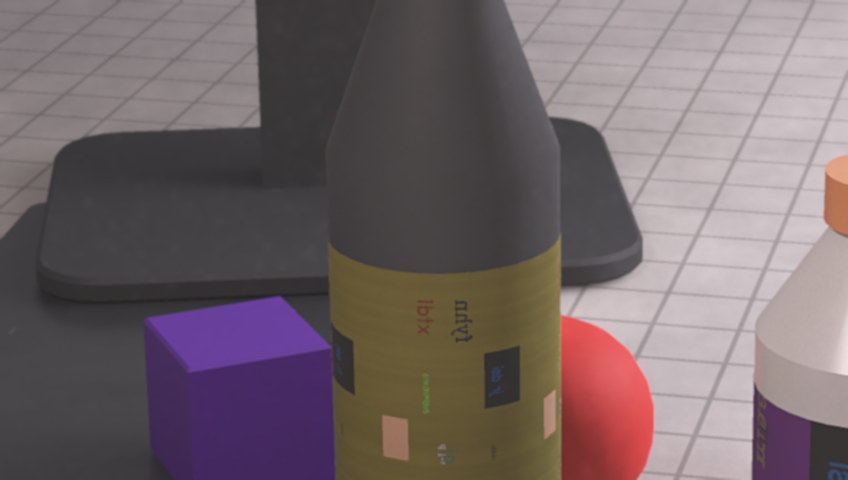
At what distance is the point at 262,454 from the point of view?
85.8cm

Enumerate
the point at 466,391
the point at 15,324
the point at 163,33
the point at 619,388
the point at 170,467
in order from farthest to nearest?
the point at 163,33, the point at 15,324, the point at 170,467, the point at 619,388, the point at 466,391

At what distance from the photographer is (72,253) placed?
103.3cm

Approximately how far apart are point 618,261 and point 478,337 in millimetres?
307

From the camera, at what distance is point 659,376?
3.108 ft

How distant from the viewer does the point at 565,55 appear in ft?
4.251

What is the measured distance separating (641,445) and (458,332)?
120 millimetres

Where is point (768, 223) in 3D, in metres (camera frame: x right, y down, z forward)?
(0.130, -0.006, 1.083)

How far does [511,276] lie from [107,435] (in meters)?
0.230

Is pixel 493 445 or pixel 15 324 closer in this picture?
pixel 493 445

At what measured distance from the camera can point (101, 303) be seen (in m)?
1.013

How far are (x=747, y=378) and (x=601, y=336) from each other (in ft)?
0.431

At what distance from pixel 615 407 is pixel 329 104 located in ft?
1.001

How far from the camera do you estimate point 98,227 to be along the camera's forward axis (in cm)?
105.8

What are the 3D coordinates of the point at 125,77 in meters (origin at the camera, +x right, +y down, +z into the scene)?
(-0.133, -0.072, 1.277)

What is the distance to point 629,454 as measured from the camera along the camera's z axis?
81.6 centimetres

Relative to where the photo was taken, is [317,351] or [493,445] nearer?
[493,445]

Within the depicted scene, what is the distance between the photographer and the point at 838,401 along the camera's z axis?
70.2 cm

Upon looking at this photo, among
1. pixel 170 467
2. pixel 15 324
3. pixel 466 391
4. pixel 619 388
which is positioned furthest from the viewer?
pixel 15 324

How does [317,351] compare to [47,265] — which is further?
[47,265]

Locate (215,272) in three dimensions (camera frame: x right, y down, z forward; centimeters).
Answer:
(-7.4, 1.1, 101.2)

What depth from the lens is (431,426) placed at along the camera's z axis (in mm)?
728

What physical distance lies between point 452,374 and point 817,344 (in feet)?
0.301
